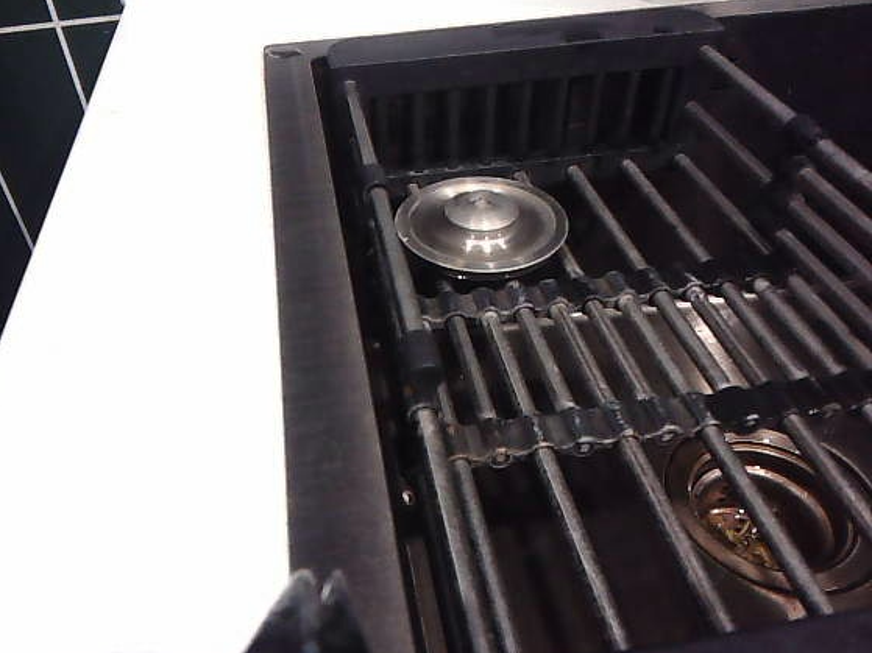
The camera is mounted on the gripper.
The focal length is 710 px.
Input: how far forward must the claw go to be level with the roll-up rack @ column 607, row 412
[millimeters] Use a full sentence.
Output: The fingertips would come level with the roll-up rack @ column 607, row 412 after a forward move of 157 mm.
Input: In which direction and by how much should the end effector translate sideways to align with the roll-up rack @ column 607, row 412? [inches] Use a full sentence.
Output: Taken left-right from the claw, the roll-up rack @ column 607, row 412 is located 3.7 in right.
